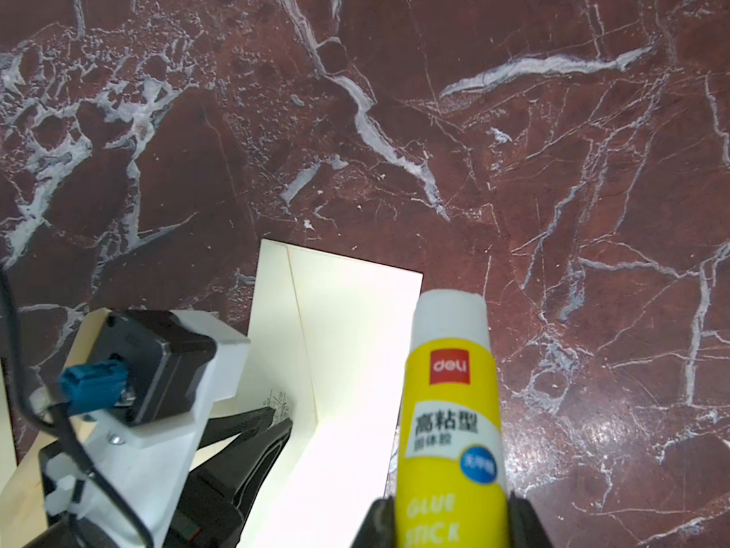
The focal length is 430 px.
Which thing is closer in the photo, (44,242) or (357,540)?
(357,540)

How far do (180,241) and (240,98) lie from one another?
0.10m

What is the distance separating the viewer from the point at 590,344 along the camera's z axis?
253 millimetres

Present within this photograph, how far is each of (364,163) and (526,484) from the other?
225 mm

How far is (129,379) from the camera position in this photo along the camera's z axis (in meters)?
0.17

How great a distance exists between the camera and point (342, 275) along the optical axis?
0.29m

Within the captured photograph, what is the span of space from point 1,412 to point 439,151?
36.3 centimetres

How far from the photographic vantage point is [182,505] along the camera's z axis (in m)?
0.21

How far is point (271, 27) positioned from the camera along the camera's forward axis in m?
0.30

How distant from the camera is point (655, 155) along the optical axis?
23.6cm

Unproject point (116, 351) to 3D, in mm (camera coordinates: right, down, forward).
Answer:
(-85, 26, 172)

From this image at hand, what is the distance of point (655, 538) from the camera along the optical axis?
0.25 m

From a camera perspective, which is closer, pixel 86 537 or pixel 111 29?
pixel 86 537

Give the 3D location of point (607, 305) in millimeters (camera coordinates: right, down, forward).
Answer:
(155, 18, 249)

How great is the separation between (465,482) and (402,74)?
9.86 inches

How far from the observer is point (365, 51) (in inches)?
11.14

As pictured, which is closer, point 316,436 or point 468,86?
point 468,86

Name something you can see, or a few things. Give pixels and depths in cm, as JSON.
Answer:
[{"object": "glue stick", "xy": [452, 428], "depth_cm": 9.2}]
